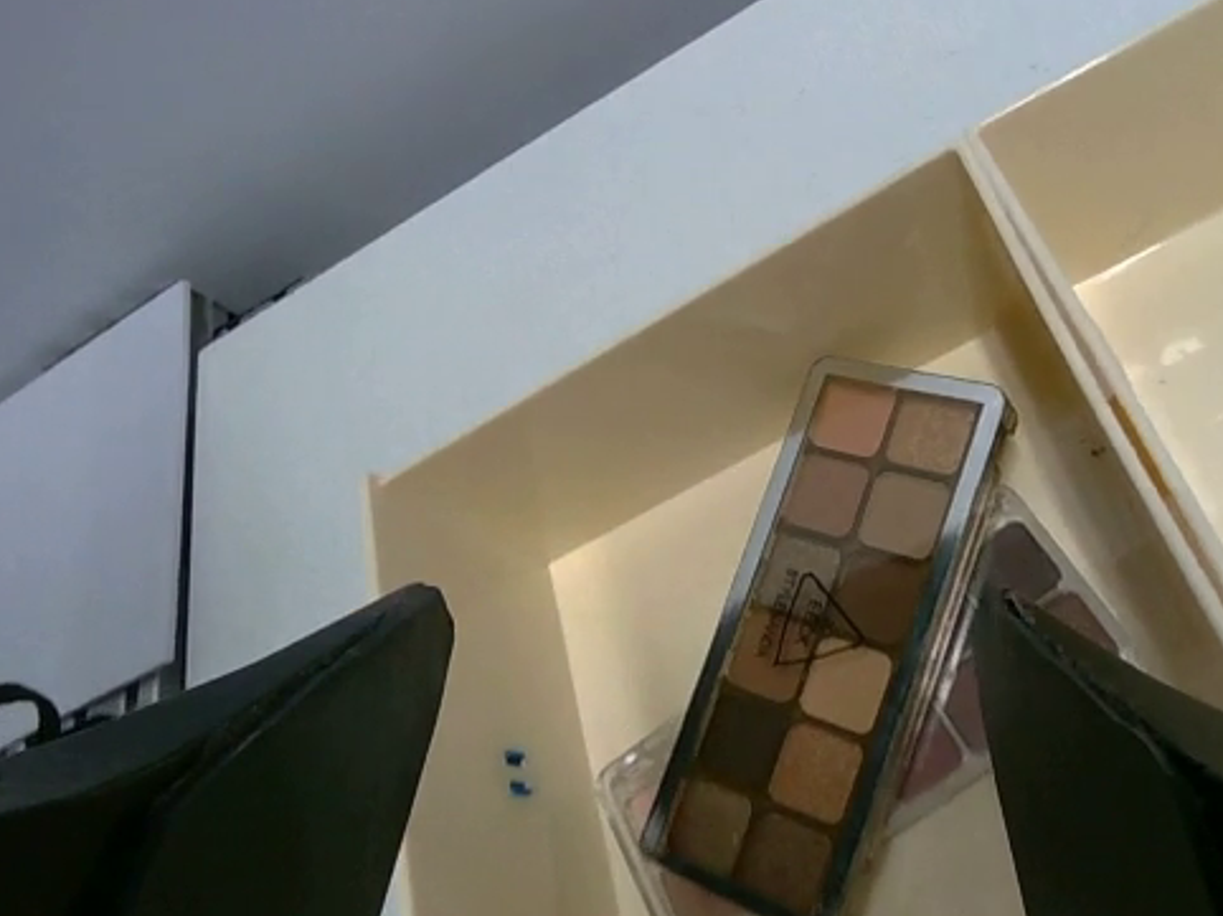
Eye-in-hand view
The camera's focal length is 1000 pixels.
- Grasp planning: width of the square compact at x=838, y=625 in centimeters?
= 5.4
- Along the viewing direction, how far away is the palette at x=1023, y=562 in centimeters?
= 23.4
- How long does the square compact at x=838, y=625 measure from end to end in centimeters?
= 12.9
